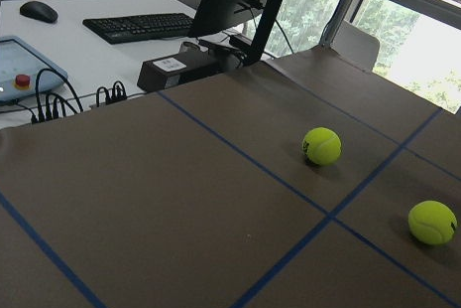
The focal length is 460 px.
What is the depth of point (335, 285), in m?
0.622
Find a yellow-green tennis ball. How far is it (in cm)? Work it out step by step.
Location: (432, 222)
Edge pixels: (433, 201), (433, 244)
Apparent size = 244 - 201 = 43 px
Physical size ~ 6.9 cm
Depth = focal length * physical size / apparent size = 460 * 6.9 / 43 = 73.8 cm
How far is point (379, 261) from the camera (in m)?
0.690
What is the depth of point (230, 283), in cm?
58.1
